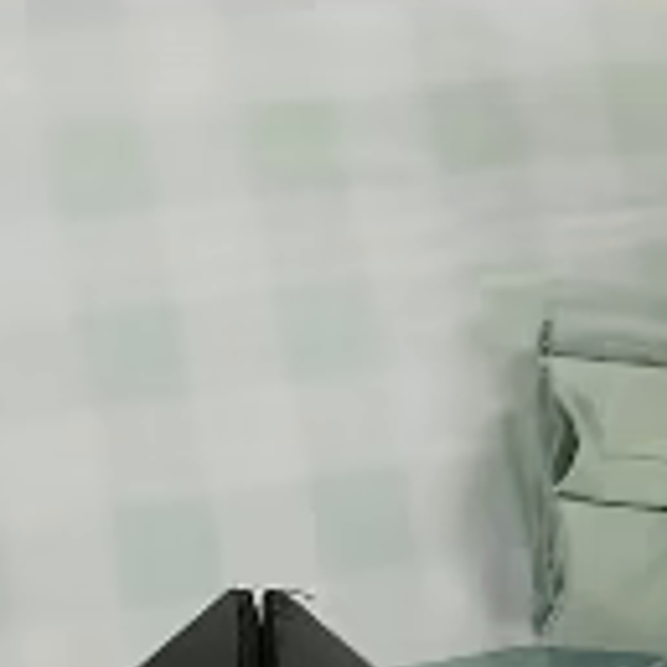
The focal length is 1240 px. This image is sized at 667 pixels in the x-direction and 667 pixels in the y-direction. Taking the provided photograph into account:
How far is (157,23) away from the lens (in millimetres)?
507

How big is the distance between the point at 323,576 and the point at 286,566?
0.047ft

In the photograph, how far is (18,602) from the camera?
0.445 metres

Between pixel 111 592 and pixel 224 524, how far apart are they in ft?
0.162

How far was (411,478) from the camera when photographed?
48.3 centimetres

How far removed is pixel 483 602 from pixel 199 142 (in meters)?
0.212

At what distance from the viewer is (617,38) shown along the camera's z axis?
21.44 inches

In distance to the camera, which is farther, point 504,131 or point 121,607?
point 504,131

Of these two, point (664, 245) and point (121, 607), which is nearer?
point (121, 607)

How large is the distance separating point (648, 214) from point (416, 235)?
10.0cm

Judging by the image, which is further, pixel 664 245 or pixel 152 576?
pixel 664 245

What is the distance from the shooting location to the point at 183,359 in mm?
477

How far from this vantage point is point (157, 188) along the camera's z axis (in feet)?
1.611

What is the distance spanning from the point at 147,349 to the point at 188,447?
41 mm

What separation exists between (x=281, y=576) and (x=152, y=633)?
5.3 centimetres

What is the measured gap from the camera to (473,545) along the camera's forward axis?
48.1 centimetres

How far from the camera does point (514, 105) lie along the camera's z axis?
52.8cm

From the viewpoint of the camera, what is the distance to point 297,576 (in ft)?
1.528

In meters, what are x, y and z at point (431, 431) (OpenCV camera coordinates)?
(0.039, 0.039, 0.489)

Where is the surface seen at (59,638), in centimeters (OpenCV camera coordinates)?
(-10.0, 11.2, 44.4)

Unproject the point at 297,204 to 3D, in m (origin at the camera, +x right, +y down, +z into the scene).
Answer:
(-0.015, -0.051, 0.500)
